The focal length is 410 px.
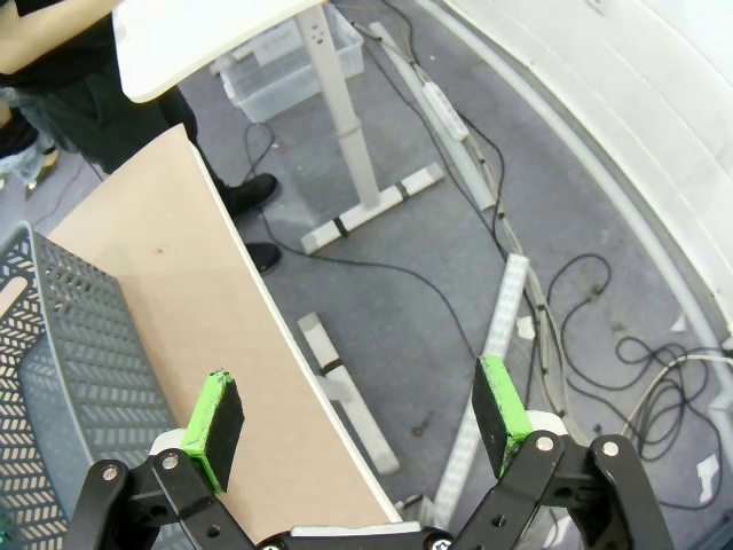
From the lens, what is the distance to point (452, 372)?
1.157m

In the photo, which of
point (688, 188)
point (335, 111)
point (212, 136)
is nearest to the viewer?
point (335, 111)

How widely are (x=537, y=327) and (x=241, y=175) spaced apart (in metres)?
1.135

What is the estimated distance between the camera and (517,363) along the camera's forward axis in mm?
1127

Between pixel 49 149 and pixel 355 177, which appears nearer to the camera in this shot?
pixel 355 177

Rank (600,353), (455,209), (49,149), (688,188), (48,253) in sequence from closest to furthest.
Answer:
(48,253) → (688,188) → (600,353) → (455,209) → (49,149)

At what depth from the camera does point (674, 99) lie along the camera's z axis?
0.779 meters

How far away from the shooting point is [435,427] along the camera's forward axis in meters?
1.123

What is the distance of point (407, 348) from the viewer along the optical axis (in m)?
1.198

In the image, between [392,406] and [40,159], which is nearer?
[392,406]

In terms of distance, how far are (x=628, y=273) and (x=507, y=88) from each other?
31.18 inches

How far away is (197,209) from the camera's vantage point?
375 mm

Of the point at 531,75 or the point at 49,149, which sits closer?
the point at 531,75

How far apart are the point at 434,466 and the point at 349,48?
1.428 m

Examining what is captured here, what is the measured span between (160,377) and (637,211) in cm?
137.7

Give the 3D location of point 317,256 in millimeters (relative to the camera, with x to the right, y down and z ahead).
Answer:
(-158, -94, 1319)

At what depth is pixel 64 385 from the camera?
20.7 cm

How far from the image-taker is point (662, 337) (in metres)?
1.062

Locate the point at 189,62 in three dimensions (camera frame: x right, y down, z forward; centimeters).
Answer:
(-23.0, -28.8, 45.1)

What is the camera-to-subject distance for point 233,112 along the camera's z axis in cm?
155.3

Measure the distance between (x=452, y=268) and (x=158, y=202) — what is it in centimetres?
97.3

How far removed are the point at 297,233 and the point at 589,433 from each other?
43.35 inches

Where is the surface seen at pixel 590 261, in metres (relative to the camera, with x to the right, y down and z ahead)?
(0.688, -0.074, 1.168)
